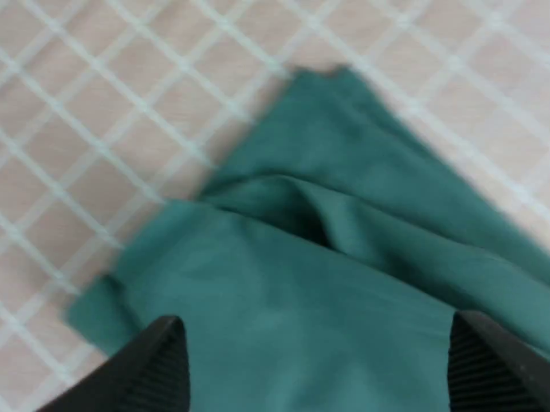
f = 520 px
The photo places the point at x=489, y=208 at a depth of 13.2 inches.
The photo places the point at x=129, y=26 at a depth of 16.1 inches.
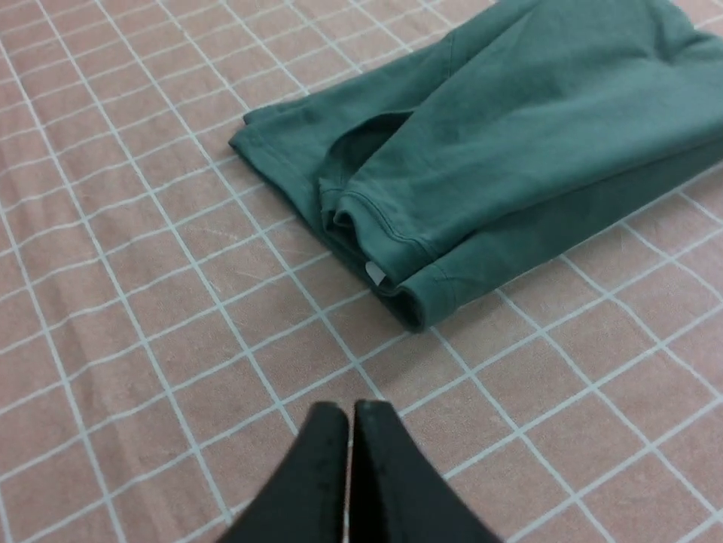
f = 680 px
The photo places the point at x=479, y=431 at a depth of 13.5 inches.
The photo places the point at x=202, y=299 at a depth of 16.0 inches.
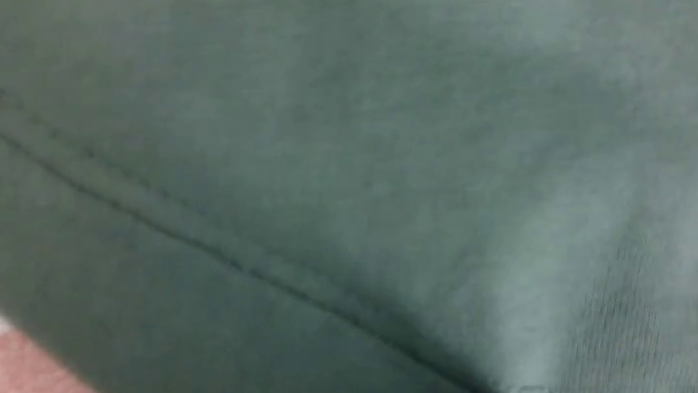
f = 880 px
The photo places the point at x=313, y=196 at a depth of 4.2 inches.
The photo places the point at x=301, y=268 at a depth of 4.3 inches.
